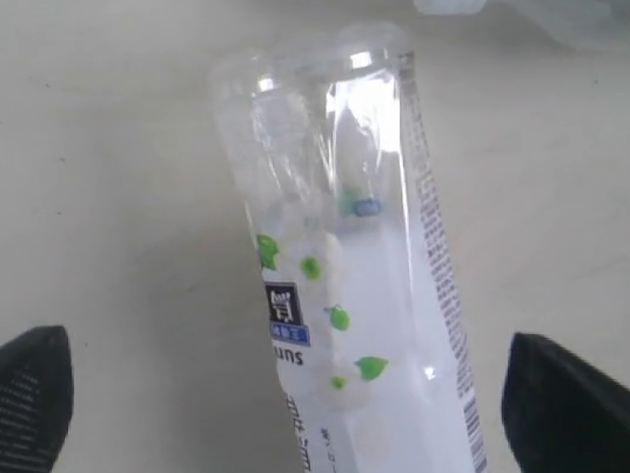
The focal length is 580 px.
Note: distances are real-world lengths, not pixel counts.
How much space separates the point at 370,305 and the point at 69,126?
0.435ft

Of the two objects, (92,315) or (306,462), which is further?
(92,315)

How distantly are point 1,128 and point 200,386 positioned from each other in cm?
12.6

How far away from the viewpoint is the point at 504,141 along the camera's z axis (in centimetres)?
22.1

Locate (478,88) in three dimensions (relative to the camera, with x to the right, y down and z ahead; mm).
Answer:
(61, -55, 217)

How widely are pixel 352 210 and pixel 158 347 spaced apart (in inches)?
4.32

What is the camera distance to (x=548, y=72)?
0.217 metres

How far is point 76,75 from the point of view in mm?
211

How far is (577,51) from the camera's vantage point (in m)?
0.215

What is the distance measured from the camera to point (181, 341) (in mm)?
231

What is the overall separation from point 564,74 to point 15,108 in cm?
20.4

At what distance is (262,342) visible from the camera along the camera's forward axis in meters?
0.233

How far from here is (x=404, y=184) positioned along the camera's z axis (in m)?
0.170

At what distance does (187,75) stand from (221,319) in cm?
9.5

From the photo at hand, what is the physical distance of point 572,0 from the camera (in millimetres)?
212

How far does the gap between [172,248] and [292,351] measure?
7.3cm

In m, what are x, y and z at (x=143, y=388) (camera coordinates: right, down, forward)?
(-0.069, 0.061, 0.234)

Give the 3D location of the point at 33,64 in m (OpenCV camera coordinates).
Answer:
(-0.104, -0.064, 0.210)

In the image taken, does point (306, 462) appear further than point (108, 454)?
No

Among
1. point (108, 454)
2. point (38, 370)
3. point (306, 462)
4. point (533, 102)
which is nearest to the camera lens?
point (38, 370)

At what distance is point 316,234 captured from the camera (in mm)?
169

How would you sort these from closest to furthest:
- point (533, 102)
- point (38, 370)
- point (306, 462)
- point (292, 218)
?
point (38, 370), point (292, 218), point (306, 462), point (533, 102)

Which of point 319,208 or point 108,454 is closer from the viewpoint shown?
point 319,208
